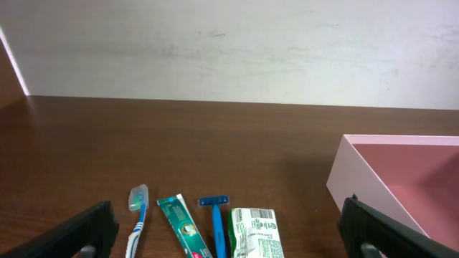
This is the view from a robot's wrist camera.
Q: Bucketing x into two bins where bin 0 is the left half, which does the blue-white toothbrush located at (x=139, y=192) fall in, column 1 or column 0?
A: column 0
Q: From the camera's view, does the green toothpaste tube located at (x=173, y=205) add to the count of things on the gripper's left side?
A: yes
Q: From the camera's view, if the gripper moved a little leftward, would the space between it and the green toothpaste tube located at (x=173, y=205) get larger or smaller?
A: smaller
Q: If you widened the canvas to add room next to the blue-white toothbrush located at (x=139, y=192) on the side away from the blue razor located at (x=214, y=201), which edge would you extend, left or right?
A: left
